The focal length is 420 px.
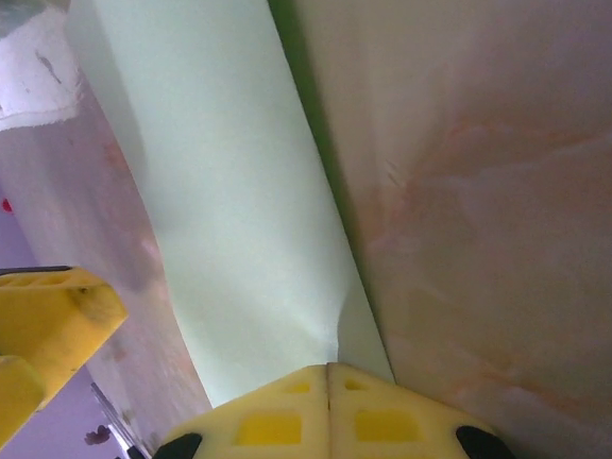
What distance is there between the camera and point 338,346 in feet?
0.288

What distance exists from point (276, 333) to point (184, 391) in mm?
132

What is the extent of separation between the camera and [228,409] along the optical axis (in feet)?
0.237

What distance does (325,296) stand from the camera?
0.083 metres

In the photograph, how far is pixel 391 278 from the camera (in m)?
0.069

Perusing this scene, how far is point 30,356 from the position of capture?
167 mm

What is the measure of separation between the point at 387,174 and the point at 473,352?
0.098 feet

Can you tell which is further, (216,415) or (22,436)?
(22,436)

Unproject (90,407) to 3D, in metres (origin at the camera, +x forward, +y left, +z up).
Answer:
(0.710, 0.363, -0.300)

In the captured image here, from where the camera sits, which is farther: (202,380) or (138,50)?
(202,380)

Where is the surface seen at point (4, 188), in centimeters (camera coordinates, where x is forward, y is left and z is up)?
(53.9, 38.6, 5.3)

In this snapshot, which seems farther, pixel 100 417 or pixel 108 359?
pixel 100 417

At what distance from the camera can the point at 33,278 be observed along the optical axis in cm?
17.4

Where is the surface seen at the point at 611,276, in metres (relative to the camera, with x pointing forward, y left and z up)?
(0.044, -0.033, -0.005)

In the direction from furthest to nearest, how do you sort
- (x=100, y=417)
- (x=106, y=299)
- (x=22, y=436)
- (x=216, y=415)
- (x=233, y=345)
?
1. (x=100, y=417)
2. (x=22, y=436)
3. (x=106, y=299)
4. (x=233, y=345)
5. (x=216, y=415)

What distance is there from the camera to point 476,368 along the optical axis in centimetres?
6.3

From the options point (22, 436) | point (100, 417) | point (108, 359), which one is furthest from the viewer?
point (100, 417)

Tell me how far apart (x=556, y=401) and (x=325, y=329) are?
0.045 metres

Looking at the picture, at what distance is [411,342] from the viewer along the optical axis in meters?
0.072

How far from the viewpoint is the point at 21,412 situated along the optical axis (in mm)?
109

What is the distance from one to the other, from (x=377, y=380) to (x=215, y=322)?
0.235 feet

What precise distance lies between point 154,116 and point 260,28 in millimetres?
55
